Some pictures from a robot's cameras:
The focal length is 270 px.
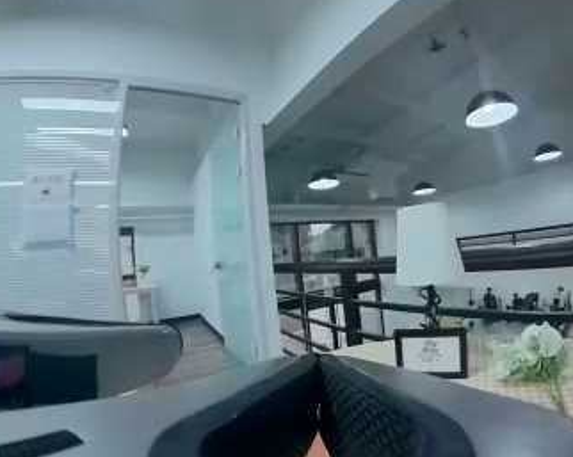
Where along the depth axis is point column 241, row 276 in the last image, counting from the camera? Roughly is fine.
7 feet
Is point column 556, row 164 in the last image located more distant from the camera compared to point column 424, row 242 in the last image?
yes
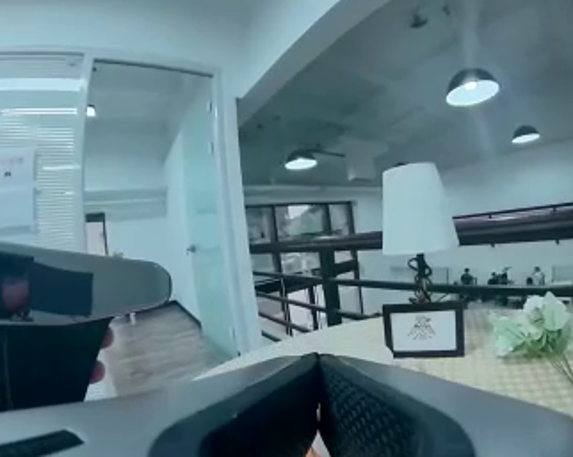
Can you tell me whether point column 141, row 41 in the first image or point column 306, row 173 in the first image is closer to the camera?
point column 141, row 41 in the first image
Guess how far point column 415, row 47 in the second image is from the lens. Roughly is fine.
9 feet
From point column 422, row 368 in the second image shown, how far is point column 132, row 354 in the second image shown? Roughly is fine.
10 feet
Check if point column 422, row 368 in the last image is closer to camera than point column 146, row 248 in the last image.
yes
